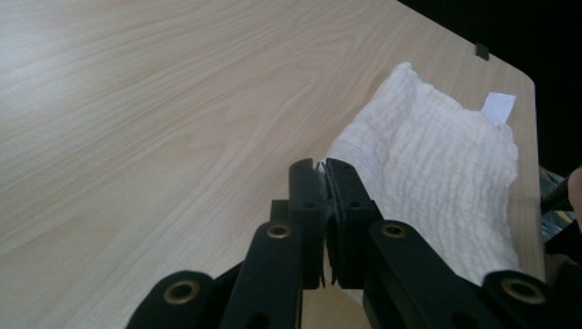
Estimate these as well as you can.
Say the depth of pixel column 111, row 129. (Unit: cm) 18.4 centimetres
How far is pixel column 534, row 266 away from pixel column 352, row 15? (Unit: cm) 33.3 centimetres
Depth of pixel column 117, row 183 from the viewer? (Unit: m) 0.165 metres
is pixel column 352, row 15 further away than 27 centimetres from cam Yes
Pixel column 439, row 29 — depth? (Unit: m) 0.448 metres
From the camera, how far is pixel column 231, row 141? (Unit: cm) 20.5 centimetres
